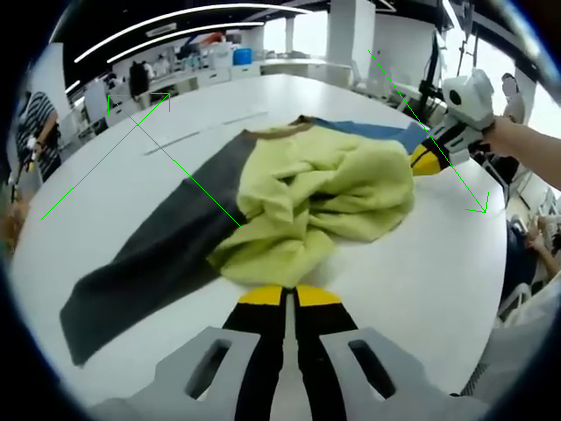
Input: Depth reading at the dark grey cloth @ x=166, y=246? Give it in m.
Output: Around 0.133 meters.
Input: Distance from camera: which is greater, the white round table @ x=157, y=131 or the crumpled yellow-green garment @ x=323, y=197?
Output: Probably the white round table.
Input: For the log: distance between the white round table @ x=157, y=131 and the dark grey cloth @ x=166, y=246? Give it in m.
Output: I'd say 0.384 meters.
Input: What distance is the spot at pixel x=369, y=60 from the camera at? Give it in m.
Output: 2.804 meters.
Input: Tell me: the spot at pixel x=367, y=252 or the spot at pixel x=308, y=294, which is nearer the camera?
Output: That would be the spot at pixel x=308, y=294.
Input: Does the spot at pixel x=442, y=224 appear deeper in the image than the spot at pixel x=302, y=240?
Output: Yes.
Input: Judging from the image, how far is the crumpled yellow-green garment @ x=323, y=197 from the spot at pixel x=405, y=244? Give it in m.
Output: Straight line: 0.101 meters.
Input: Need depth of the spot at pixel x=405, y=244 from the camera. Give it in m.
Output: Somewhere near 0.162 meters.
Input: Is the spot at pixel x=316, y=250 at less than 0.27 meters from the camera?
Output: Yes.
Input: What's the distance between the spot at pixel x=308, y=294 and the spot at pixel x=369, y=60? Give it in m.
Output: roughly 4.575 meters
